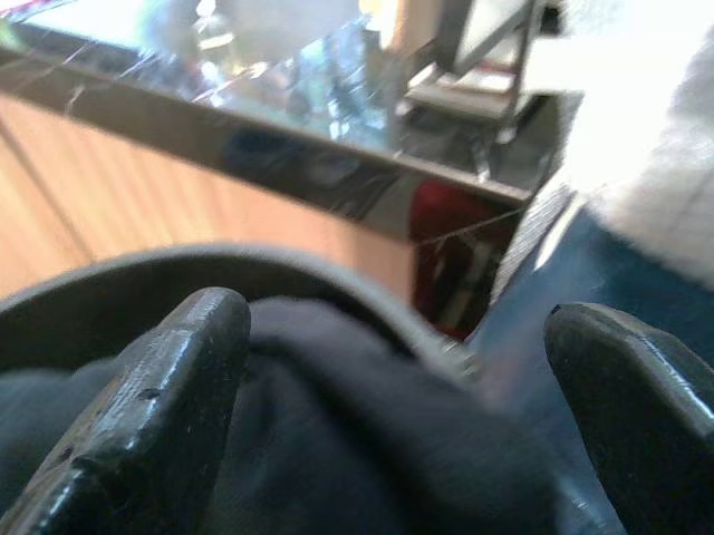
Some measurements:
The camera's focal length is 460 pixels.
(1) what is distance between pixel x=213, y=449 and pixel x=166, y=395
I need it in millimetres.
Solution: ~19 millimetres
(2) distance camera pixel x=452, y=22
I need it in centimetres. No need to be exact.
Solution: It's about 30 centimetres away.
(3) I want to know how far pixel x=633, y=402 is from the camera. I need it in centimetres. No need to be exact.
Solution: It's about 7 centimetres away.
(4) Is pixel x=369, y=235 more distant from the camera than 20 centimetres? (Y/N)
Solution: Y
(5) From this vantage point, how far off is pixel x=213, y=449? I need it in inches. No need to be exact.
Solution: About 3 inches.
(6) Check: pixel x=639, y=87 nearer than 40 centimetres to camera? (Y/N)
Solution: Y
